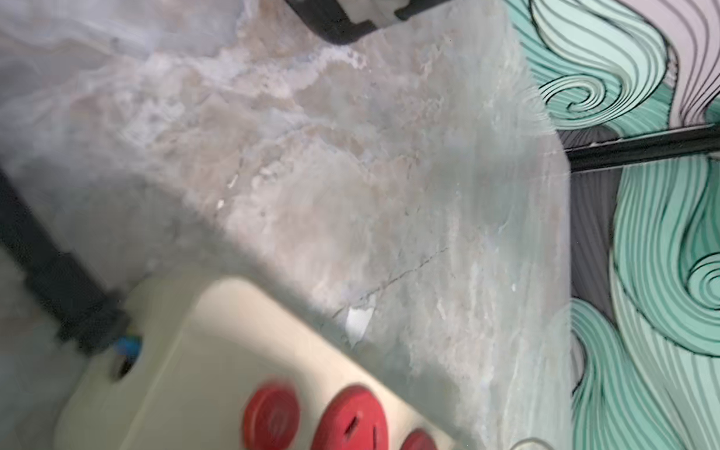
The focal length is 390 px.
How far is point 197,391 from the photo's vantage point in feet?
0.256

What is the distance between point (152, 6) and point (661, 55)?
0.620m

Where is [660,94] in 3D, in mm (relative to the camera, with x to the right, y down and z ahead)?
(423, -171, 585)

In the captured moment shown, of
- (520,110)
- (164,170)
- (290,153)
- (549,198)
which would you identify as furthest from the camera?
(549,198)

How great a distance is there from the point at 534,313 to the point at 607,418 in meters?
0.327

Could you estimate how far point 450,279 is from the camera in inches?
10.12

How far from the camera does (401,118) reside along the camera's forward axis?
0.719 ft

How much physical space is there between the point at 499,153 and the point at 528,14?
0.214 meters

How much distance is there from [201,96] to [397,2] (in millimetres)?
70

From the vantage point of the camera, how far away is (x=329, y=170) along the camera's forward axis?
0.539 ft

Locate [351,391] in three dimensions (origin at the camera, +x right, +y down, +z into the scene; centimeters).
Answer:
(-0.3, 4.7, 11.5)

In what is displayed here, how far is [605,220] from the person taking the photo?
694 millimetres

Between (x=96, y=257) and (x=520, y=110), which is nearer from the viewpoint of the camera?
(x=96, y=257)

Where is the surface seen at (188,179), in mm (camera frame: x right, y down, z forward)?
(-49, -12, 112)

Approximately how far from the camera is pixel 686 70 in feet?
1.780

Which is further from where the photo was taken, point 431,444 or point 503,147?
point 503,147

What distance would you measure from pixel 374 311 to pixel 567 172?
586mm

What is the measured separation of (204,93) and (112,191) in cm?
4.0

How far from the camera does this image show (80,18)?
3.65 inches

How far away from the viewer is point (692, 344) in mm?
589

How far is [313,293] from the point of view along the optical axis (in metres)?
0.150

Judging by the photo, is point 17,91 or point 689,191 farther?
point 689,191

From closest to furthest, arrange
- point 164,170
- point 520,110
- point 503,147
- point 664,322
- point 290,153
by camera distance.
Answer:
point 164,170 < point 290,153 < point 503,147 < point 520,110 < point 664,322
